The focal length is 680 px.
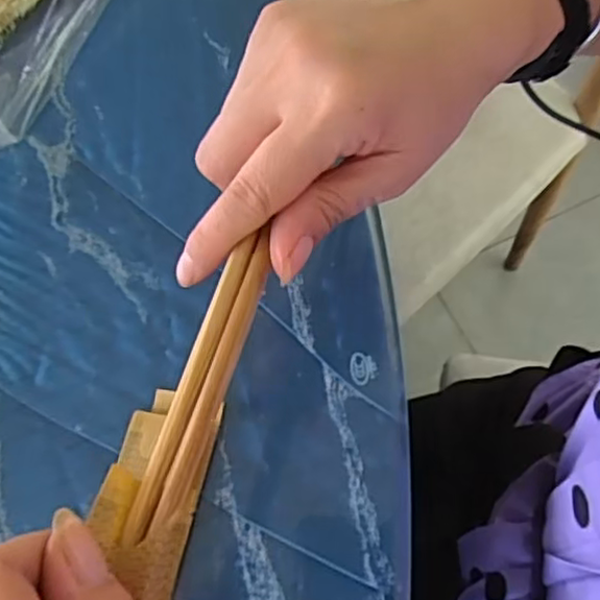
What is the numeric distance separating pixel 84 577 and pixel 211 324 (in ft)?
0.243

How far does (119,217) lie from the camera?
355 mm

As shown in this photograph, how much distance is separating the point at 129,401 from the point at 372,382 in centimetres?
10.7

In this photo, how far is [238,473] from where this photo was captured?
12.00 inches

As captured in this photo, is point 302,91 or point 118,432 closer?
point 302,91

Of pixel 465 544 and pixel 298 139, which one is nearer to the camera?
pixel 298 139

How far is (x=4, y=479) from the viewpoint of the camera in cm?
30.7

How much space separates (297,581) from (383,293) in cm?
12.7

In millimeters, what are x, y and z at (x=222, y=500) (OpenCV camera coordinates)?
(-31, 79, 301)

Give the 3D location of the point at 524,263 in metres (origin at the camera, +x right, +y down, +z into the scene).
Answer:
(0.381, -0.068, 1.135)

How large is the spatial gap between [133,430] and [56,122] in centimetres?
18.5

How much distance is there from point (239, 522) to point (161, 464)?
0.107 meters

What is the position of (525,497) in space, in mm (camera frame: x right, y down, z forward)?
(128, 107, 399)

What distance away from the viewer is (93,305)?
33.6 centimetres

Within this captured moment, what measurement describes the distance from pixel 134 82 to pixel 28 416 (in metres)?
0.191

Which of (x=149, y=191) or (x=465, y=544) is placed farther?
(x=465, y=544)

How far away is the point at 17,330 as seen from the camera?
0.332 metres

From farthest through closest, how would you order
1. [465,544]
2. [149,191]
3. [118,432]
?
[465,544]
[149,191]
[118,432]

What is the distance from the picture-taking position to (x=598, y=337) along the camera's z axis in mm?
1092

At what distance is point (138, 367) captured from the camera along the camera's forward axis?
1.060 ft

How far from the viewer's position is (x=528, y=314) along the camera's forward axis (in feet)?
3.649

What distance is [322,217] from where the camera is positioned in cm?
22.6

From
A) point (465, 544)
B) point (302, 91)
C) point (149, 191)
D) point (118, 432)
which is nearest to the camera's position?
point (302, 91)
